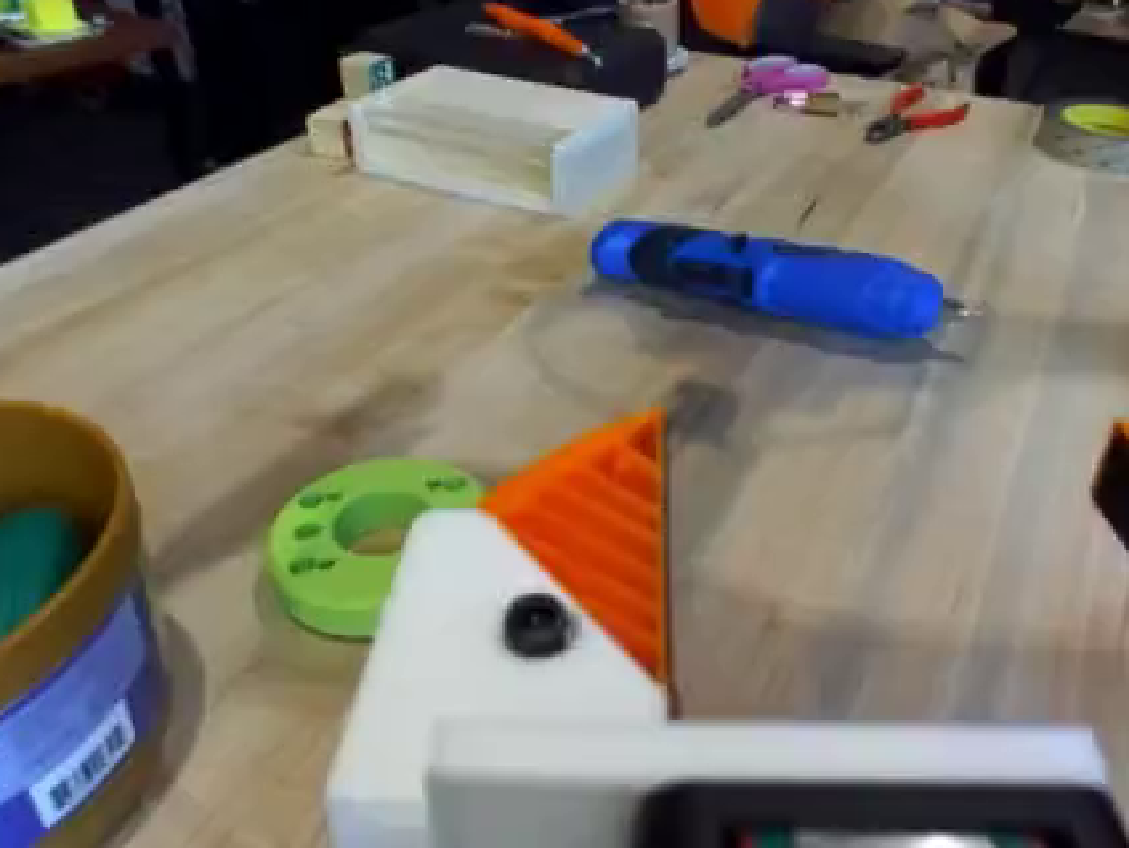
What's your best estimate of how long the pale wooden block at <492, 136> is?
214 mm.
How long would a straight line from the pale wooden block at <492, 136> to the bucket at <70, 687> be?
Close to 504 mm.
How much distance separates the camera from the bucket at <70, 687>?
About 252 mm from the camera.
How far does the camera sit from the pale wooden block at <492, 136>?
687 mm from the camera.
